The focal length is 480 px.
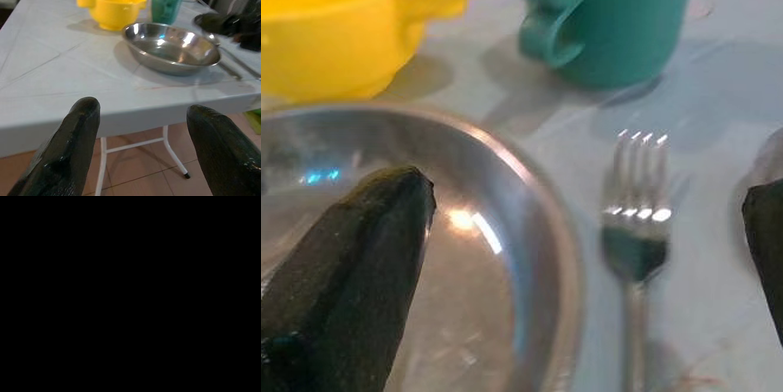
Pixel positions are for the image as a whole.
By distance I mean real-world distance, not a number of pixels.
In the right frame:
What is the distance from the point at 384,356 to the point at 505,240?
0.269 ft

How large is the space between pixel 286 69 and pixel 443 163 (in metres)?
0.079

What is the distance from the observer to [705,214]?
17.2cm

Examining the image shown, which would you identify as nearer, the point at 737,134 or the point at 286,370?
the point at 286,370

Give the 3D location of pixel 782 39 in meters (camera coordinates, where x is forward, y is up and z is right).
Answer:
(0.277, 0.094, 0.157)

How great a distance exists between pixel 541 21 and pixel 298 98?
4.26 inches

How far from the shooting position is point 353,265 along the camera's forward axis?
6.7 cm

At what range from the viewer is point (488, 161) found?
16.4cm

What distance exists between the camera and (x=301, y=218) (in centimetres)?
17.5

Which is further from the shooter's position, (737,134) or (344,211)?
(737,134)

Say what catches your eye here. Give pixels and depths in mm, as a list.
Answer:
- fork (635, 226): 166 mm

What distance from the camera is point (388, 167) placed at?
0.181m

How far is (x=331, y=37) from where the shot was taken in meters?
0.182

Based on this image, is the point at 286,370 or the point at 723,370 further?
the point at 723,370

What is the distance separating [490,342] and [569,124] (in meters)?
0.108

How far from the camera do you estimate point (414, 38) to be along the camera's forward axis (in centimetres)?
21.4

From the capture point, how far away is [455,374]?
0.135m

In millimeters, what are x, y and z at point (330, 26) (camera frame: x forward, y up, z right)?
(179, 64, -72)
